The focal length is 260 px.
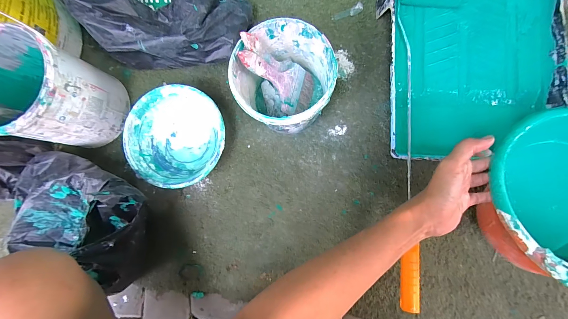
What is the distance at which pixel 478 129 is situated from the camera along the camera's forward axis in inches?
19.31

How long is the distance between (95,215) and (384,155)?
552mm

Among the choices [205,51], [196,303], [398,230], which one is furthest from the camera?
[196,303]

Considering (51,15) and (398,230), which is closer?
(398,230)

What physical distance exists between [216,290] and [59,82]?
0.48m

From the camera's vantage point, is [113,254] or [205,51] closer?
[113,254]

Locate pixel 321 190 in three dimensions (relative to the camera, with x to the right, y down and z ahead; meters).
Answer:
(0.077, 0.064, 0.531)

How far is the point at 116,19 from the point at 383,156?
558 millimetres

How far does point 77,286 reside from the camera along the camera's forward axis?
0.31 m

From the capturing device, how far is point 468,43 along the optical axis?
0.50 metres

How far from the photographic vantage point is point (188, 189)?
556mm

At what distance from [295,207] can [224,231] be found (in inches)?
6.33

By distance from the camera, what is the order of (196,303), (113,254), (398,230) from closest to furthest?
(398,230), (113,254), (196,303)

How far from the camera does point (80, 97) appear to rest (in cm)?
46.0

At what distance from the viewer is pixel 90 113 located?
493mm

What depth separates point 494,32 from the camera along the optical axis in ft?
1.63

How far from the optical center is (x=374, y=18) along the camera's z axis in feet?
1.82

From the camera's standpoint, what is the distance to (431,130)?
1.657ft

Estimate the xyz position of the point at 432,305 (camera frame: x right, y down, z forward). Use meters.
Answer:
(0.284, 0.279, 0.494)

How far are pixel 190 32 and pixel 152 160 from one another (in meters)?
0.27

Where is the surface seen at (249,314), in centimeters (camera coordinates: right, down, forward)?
(-3.3, 14.6, 24.3)

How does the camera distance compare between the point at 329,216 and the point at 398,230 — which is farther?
the point at 329,216

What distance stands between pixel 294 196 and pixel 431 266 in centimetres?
30.1
